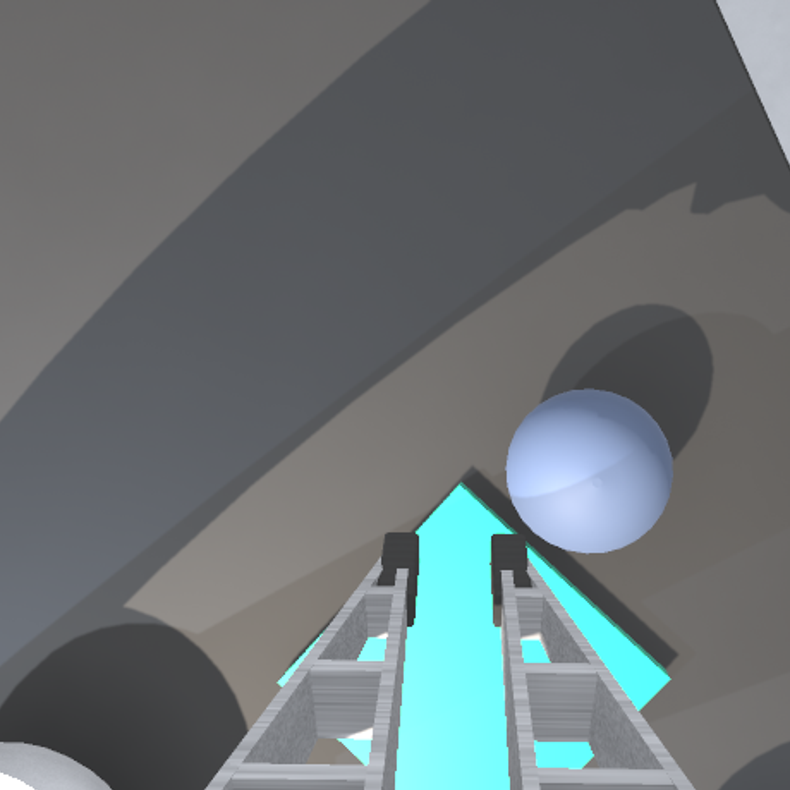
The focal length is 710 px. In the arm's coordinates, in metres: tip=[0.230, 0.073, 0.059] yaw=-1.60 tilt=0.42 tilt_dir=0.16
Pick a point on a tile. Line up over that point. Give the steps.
Tile: pixel (467, 672)
Where the gripper would land: (482, 472)
Offset right in the image ~ -0.005 m
Offset up in the image ~ -0.077 m
Image right, in the arm's axes = (cos(yaw), sin(yaw)) = (cos(-1.60), sin(-1.60)) = (-0.029, -1.000)
Image up, in the arm's axes = (-sin(yaw), cos(yaw)) = (1.000, -0.029)
Move = offset right * image right + offset up * image up = -0.005 * (-0.029, -1.000) + (-0.077) * (1.000, -0.029) = (-0.077, 0.007) m
Goal = tip + move = (0.230, 0.073) + (-0.077, 0.007) = (0.153, 0.080) m
Length of the move = sqrt((-0.077)**2 + 0.007**2) = 0.077 m
Lined up already (within 0.02 m)? 0.077 >= 0.02, so no
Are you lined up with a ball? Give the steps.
Ball: pixel (589, 471)
Where the gripper would land: (482, 472)
Offset right in the image ~ 0.036 m
Offset up in the image ~ 0.009 m
Image right, in the arm's axes = (cos(yaw), sin(yaw)) = (cos(-1.60), sin(-1.60)) = (-0.029, -1.000)
Image up, in the arm's axes = (-sin(yaw), cos(yaw)) = (1.000, -0.029)
Move = offset right * image right + offset up * image up = 0.036 * (-0.029, -1.000) + 0.009 * (1.000, -0.029) = (0.008, -0.036) m
Goal = tip + move = (0.230, 0.073) + (0.008, -0.036) = (0.238, 0.037) m
Length of the move = sqrt(0.008**2 + (-0.036)**2) = 0.037 m
Lined up (within 0.02 m)? 0.037 >= 0.02, so no
